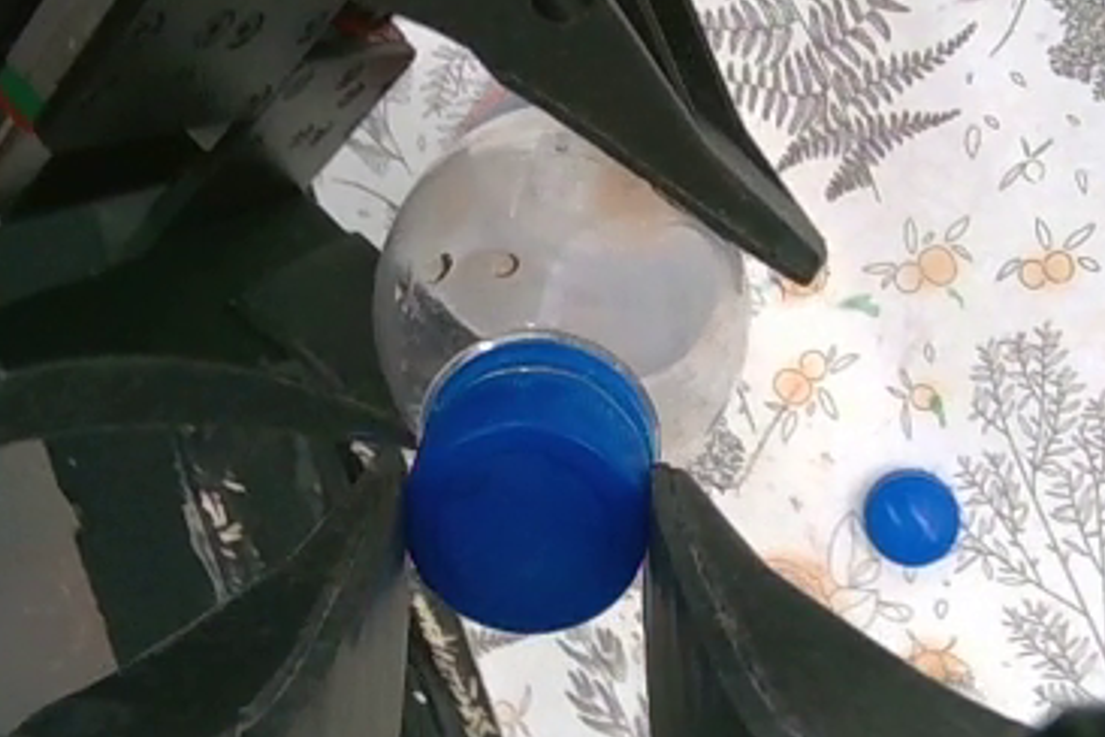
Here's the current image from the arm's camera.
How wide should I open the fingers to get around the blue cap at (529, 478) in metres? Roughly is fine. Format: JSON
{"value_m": 0.03}
